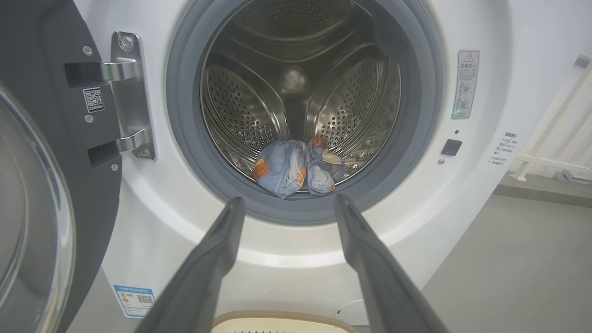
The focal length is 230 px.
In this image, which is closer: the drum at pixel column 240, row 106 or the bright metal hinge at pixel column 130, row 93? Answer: For the drum at pixel column 240, row 106 versus the bright metal hinge at pixel column 130, row 93, closer to the camera is the bright metal hinge.
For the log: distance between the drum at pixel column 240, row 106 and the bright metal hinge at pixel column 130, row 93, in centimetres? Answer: As the crow flies, the drum at pixel column 240, row 106 to the bright metal hinge at pixel column 130, row 93 is 38.7 centimetres.
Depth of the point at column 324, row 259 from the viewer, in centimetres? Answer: Seen from the camera, the point at column 324, row 259 lies at a depth of 38.8 centimetres.
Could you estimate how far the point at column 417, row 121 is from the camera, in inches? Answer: The point at column 417, row 121 sits 11.2 inches from the camera.
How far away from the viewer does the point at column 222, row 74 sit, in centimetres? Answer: The distance from the camera to the point at column 222, row 74 is 56.2 centimetres.
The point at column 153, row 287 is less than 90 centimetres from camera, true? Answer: Yep
